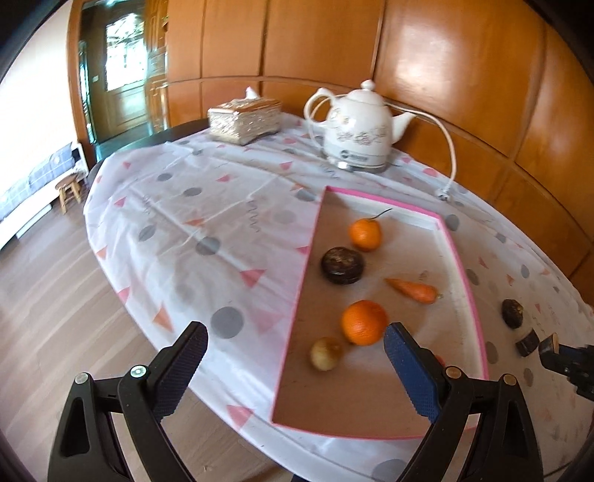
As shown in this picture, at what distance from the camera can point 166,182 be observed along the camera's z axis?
0.355m

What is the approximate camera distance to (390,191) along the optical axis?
1.153ft

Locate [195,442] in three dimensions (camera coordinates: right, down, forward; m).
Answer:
(-0.090, 0.166, 0.140)

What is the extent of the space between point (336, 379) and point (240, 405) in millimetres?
85

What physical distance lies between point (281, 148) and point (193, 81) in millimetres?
761

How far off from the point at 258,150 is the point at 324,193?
24.9 centimetres

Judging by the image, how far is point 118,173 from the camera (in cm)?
36.1

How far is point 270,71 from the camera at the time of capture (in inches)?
21.53

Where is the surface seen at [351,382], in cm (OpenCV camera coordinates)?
(4.6, 10.1, 16.1)

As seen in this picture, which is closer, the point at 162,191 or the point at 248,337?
the point at 248,337

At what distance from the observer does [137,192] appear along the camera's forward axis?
1.076ft

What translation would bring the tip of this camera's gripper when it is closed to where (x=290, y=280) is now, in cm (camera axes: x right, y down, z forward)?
(-0.5, -1.2, 10.0)

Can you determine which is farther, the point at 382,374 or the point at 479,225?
the point at 479,225

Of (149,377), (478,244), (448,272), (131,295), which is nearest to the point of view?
(149,377)

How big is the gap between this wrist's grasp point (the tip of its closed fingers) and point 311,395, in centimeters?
7.5

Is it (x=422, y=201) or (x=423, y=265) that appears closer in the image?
(x=423, y=265)

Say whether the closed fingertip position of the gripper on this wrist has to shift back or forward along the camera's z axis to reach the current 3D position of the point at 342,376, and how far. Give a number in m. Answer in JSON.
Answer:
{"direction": "forward", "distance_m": 0.034}

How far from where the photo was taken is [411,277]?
9.61 inches

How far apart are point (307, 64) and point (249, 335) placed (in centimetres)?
68.6

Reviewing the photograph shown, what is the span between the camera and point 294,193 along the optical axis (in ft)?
1.134

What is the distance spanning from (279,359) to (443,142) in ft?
1.838

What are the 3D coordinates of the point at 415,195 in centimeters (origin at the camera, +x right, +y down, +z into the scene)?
(21.8, -11.4, 36.2)

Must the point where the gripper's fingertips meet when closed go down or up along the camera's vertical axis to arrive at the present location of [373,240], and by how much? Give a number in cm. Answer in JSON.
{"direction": "up", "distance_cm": 5.5}

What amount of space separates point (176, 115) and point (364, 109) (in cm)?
113.3

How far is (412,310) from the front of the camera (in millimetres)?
213

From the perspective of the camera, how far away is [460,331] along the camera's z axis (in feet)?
0.639

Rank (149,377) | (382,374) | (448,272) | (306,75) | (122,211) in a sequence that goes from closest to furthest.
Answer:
(149,377) → (382,374) → (448,272) → (122,211) → (306,75)
